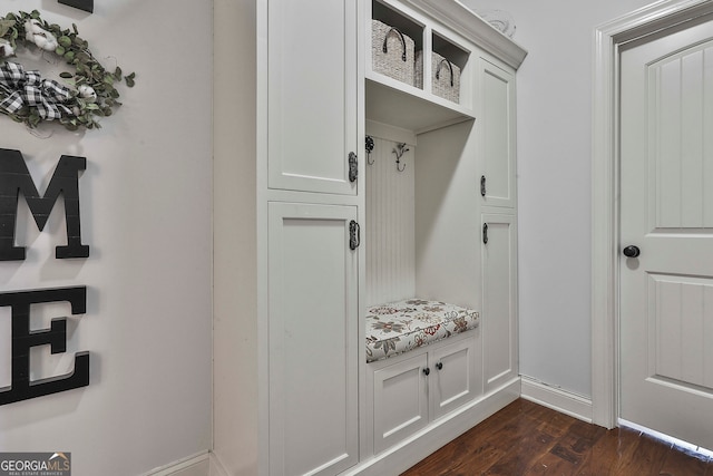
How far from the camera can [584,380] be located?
1935mm

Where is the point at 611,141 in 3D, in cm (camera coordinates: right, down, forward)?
(133, -51, 183)

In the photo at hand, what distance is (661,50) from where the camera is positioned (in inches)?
67.8

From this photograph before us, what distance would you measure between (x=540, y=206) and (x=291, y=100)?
1.63 metres

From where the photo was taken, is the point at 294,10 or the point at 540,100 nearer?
the point at 294,10

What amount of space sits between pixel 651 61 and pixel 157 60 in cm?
231

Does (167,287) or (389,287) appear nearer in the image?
(167,287)

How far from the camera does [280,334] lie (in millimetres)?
1170

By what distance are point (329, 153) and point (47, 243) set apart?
1.01m

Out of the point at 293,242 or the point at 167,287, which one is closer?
the point at 293,242

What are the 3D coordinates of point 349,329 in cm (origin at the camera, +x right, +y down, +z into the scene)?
(-3, 35, 136)

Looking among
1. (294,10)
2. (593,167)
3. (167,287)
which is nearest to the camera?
(294,10)

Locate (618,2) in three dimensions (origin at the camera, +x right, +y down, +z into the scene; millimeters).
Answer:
(1339, -1200, 1782)

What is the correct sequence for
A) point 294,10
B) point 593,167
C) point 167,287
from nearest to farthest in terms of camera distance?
point 294,10 < point 167,287 < point 593,167

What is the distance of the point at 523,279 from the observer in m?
2.18

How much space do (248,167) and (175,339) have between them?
0.81m

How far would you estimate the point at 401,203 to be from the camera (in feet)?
7.07

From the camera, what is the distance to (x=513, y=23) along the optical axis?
85.3 inches

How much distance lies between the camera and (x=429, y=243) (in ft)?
7.03

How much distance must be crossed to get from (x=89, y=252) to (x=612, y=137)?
245 centimetres

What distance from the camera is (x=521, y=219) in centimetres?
219

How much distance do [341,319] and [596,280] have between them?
1.44 meters

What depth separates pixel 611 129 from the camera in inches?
72.0
